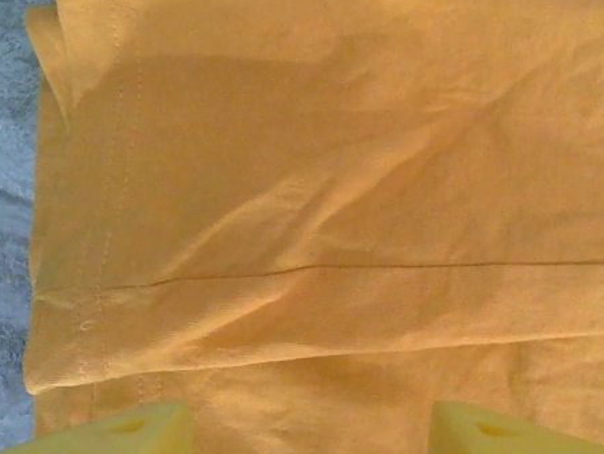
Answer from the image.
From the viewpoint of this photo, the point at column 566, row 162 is 6.8 inches away.
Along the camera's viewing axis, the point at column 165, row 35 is 6.4 inches out.
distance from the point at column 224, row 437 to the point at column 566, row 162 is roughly 5.6 inches
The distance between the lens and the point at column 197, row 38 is 6.5 inches.
